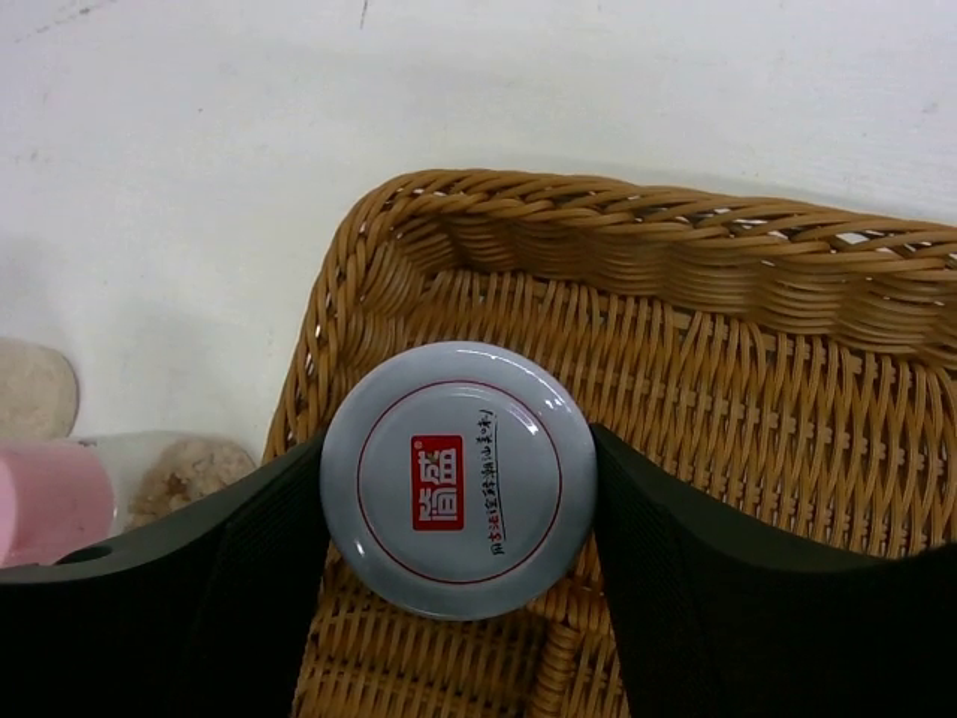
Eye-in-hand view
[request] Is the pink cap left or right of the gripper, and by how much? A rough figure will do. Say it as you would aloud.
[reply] Left twelve centimetres.
